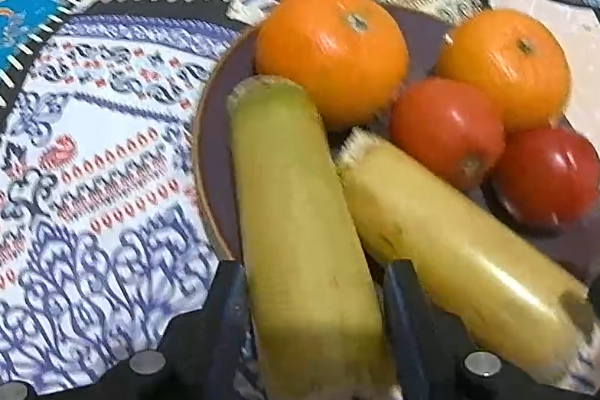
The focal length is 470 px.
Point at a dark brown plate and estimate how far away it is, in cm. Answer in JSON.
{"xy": [576, 247], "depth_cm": 19.2}
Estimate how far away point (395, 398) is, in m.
0.15
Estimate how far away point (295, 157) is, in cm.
14.1
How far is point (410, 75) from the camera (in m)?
0.23
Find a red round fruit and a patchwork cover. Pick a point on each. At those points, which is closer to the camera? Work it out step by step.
Red round fruit: pixel (444, 122), depth ≈ 17.0 cm
Patchwork cover: pixel (23, 26), depth ≈ 21.4 cm
Depths: 17.0 < 21.4
Closer to the camera: red round fruit
